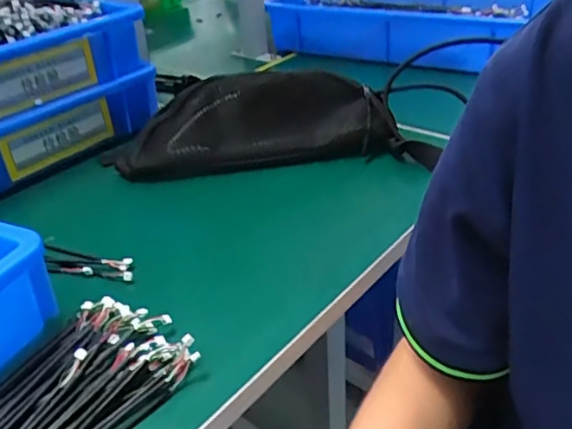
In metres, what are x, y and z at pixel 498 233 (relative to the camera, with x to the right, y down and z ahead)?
(0.101, 0.009, 0.267)

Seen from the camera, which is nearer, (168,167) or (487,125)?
(487,125)

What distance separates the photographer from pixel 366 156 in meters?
0.598

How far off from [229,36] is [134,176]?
0.578 m

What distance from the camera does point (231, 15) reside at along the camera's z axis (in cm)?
113.5

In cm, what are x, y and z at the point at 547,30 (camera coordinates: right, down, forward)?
(11.2, -7.9, 24.0)

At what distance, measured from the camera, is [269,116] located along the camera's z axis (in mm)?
580

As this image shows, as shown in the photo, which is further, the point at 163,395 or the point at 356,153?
the point at 356,153

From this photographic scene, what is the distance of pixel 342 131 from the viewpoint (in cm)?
58.6

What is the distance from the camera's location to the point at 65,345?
1.254ft

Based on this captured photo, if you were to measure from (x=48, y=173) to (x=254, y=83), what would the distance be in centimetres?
24.4

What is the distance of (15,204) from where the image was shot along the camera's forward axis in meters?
0.562

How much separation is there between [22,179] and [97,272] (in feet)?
0.609

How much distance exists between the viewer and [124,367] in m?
0.357

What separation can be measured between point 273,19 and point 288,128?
426 millimetres

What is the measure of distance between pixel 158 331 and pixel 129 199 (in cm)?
23.2

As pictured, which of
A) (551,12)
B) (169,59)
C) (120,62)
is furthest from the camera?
(169,59)

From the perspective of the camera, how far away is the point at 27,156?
59.2 centimetres

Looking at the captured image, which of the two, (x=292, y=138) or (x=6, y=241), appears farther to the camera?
(x=292, y=138)

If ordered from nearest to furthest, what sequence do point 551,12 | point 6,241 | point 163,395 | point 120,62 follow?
point 551,12 < point 163,395 < point 6,241 < point 120,62

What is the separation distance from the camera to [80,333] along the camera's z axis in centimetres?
39.3

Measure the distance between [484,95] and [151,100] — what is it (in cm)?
55.0

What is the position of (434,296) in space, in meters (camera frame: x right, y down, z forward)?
(0.085, 0.047, 0.323)
